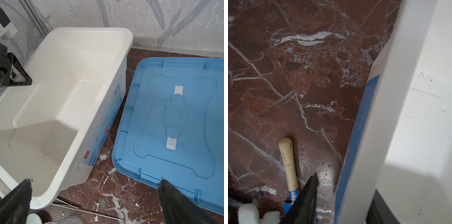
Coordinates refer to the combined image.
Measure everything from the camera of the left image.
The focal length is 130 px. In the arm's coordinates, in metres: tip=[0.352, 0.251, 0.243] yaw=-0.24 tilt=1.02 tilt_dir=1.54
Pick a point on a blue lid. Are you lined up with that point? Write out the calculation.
Blue lid: pixel (180, 126)
Where the gripper would land if lowered straight down: (124, 187)
Gap right in the image ≈ 0.147 m
Gap up in the image ≈ 0.118 m
Image right, in the arm's axes = (cos(yaw), sin(yaw)) = (cos(-0.24), sin(-0.24)) = (0.971, -0.238)
Image up, in the arm's axes = (-sin(yaw), cos(yaw)) = (0.238, 0.971)
Move = gap right × image right + gap up × image up = 0.147 × (0.971, -0.238) + 0.118 × (0.238, 0.971) = (0.171, 0.080) m
New position = tip + move = (0.352, 0.251) + (0.171, 0.080) = (0.523, 0.331) m
Distance to move = √(0.171² + 0.080²) = 0.189 m
Lined up (within 0.02 m)? 0.189 ≥ 0.02, so no
